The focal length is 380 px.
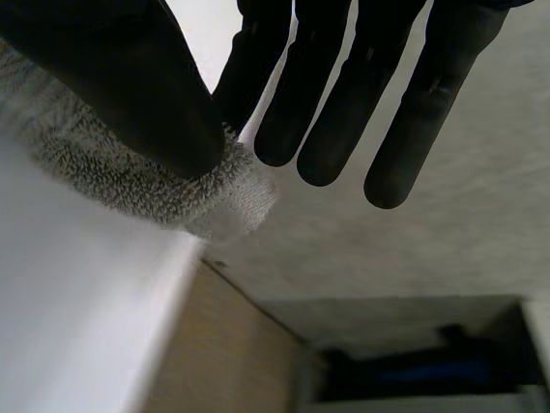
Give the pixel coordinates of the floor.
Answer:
(226, 364)

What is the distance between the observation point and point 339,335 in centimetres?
139.9

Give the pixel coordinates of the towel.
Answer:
[158, 184]

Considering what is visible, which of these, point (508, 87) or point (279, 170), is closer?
point (508, 87)

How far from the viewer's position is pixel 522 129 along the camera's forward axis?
732 millimetres

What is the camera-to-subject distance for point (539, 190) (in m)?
0.821

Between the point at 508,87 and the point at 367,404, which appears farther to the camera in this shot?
the point at 367,404

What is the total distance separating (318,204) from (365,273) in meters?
0.298

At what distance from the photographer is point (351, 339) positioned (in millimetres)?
1407

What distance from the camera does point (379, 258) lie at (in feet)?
3.506

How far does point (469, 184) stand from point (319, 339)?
865 mm

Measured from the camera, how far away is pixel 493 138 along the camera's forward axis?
757 millimetres

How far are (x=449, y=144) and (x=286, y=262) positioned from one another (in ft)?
1.886

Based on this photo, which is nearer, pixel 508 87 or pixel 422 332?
pixel 508 87

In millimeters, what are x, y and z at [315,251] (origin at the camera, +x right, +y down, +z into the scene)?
(116, 130, 1097)

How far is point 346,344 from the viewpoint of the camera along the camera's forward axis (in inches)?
56.86

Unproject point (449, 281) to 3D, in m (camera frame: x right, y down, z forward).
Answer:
(0.495, 0.213, 1.084)

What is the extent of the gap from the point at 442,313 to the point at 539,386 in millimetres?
308

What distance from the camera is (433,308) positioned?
1.183m
